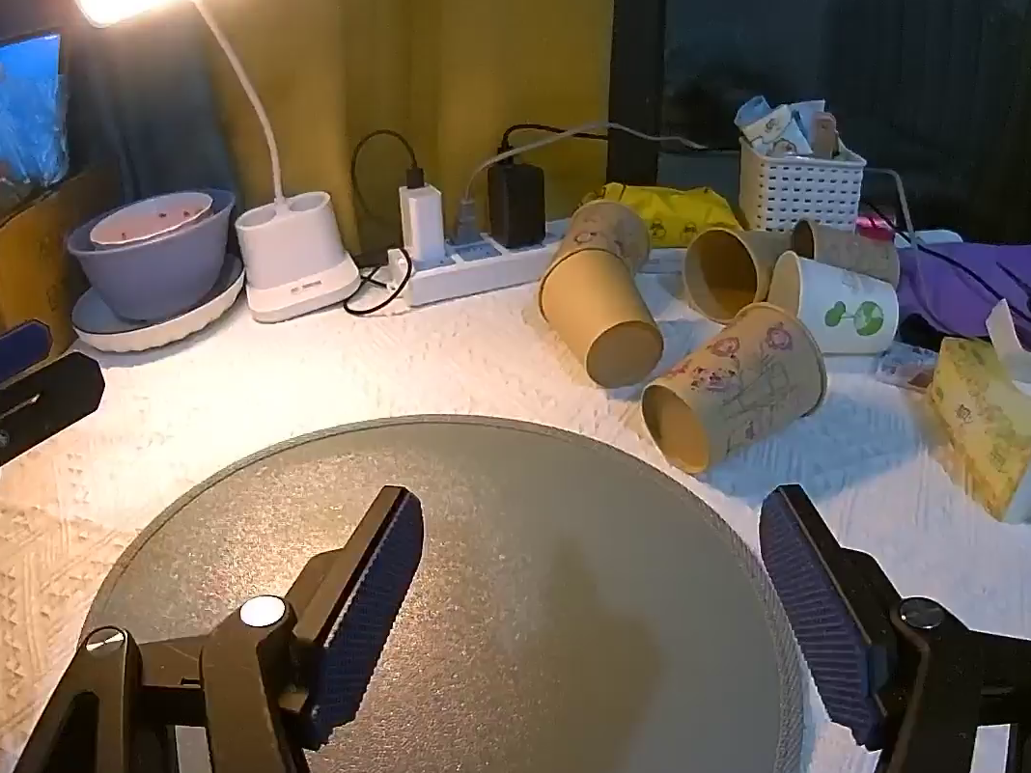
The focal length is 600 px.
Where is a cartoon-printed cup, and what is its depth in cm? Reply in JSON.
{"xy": [756, 376], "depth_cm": 29.3}
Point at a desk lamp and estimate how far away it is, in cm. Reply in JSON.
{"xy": [300, 267], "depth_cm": 48.2}
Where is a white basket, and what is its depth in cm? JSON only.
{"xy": [778, 193], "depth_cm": 48.1}
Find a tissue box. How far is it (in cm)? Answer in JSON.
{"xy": [1014, 451], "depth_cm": 25.0}
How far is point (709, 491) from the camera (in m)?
0.295
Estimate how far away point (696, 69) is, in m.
0.601
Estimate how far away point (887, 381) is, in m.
0.376
